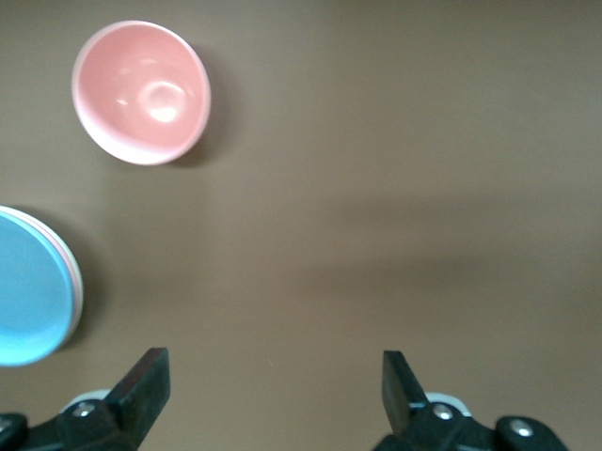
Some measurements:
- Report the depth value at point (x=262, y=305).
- 18.0 in.
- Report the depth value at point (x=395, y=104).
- 16.0 in.
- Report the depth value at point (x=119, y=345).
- 18.7 in.
